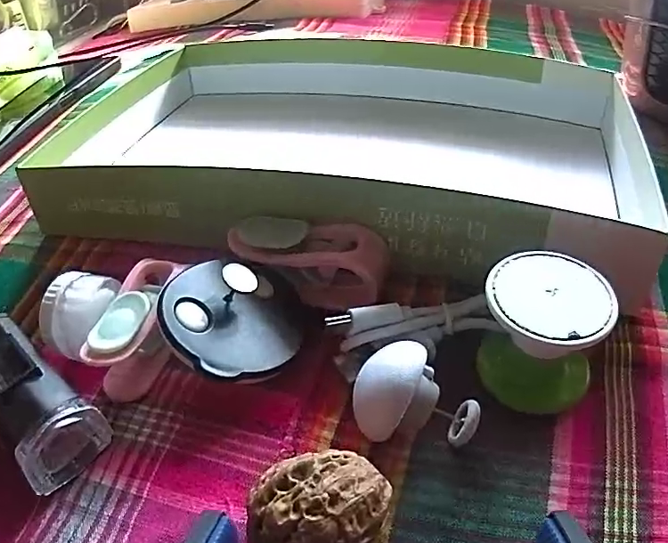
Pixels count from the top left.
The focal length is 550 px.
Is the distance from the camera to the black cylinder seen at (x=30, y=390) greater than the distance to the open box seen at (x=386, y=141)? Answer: nope
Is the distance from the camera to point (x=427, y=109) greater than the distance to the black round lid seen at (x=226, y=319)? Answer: yep
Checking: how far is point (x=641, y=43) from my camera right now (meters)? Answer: about 0.258 meters
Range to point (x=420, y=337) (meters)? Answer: about 0.149 meters
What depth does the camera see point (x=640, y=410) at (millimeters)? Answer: about 134 millimeters
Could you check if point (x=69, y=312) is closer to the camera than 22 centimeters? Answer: yep
